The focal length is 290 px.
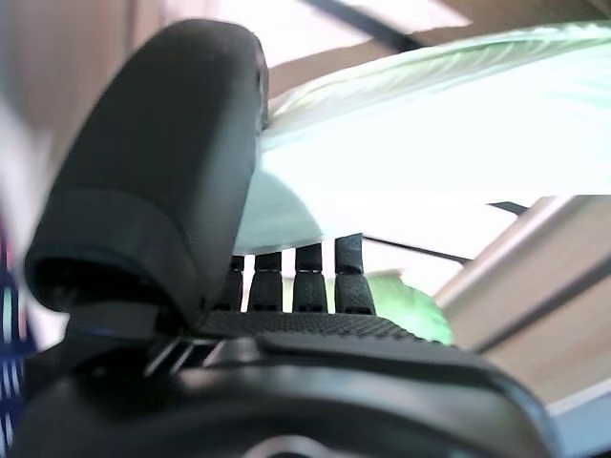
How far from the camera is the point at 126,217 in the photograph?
0.05 meters

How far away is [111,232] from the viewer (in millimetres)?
48

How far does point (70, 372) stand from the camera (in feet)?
0.16

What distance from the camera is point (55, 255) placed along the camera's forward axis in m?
0.05

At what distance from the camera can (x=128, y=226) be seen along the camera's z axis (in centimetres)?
4.9

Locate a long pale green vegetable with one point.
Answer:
(430,124)

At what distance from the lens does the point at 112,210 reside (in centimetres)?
5.0

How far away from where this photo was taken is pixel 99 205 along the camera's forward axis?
1.97 inches
